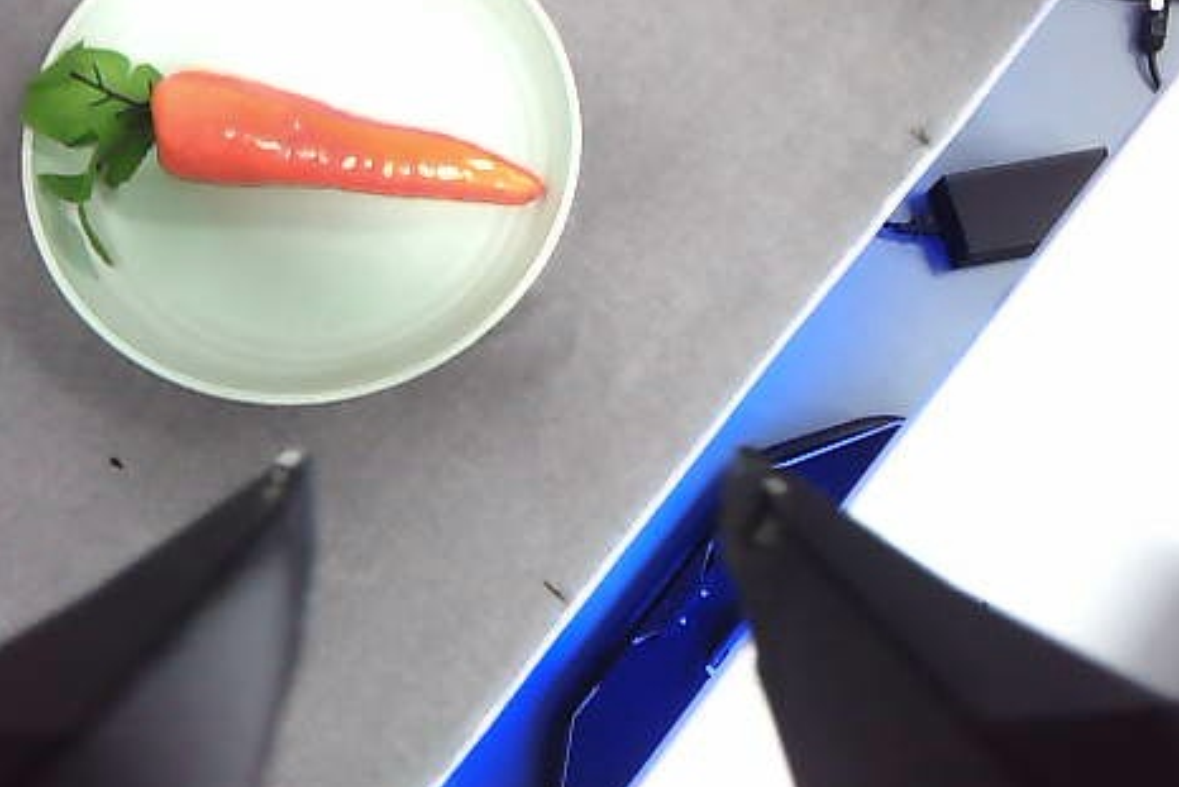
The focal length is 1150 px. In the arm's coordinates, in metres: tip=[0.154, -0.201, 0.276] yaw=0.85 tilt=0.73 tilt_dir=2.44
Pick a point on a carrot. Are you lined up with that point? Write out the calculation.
Carrot: pixel (218, 127)
Spot straight below the gripper: (539, 628)
Offset right in the picture ≈ -0.110 m
Offset up in the picture ≈ 0.165 m
Picture right, in the arm's axes = (cos(yaw), sin(yaw)) = (cos(0.85), sin(0.85)) = (0.660, 0.751)
Picture up, in the arm's axes = (-sin(yaw), cos(yaw)) = (-0.751, 0.660)
Move = offset right × picture right + offset up × picture up = -0.110 × (0.660, 0.751) + 0.165 × (-0.751, 0.660) = (-0.197, 0.026) m
New position = tip + move = (0.154, -0.201) + (-0.197, 0.026) = (-0.043, -0.175) m
Distance to move = √((-0.197)² + 0.026²) = 0.199 m
Lined up (within 0.02 m)? 0.199 ≥ 0.02, so no
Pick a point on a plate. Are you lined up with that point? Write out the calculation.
Plate: pixel (259, 294)
Spot straight below the gripper: (539, 628)
Offset right in the picture ≈ -0.100 m
Offset up in the picture ≈ 0.116 m
Picture right, in the arm's axes = (cos(yaw), sin(yaw)) = (cos(0.85), sin(0.85)) = (0.660, 0.751)
Picture up, in the arm's axes = (-sin(yaw), cos(yaw)) = (-0.751, 0.660)
Move = offset right × picture right + offset up × picture up = -0.100 × (0.660, 0.751) + 0.116 × (-0.751, 0.660) = (-0.153, 0.001) m
New position = tip + move = (0.154, -0.201) + (-0.153, 0.001) = (0.001, -0.200) m
Distance to move = √((-0.153)² + 0.001²) = 0.153 m
Lined up (within 0.02 m)? 0.153 ≥ 0.02, so no
